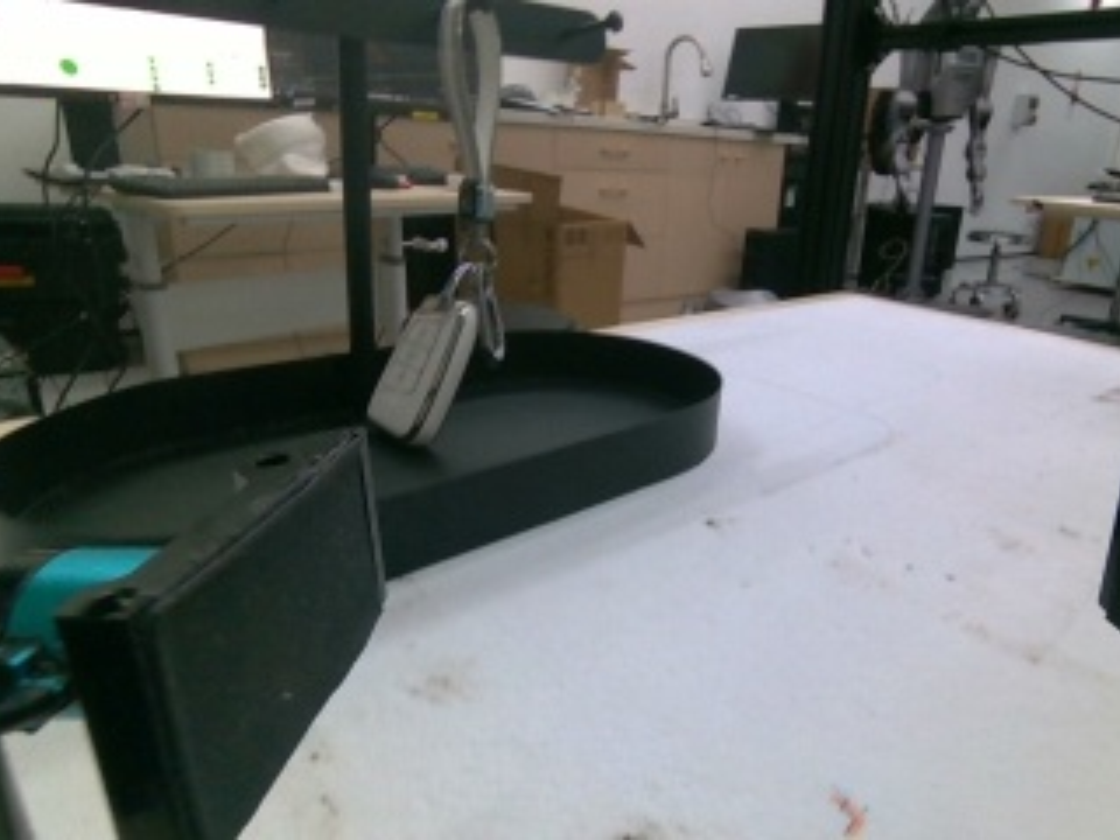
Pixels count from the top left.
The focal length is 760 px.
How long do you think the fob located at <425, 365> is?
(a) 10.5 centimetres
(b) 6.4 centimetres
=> (b)
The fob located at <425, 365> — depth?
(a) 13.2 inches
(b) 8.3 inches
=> (a)
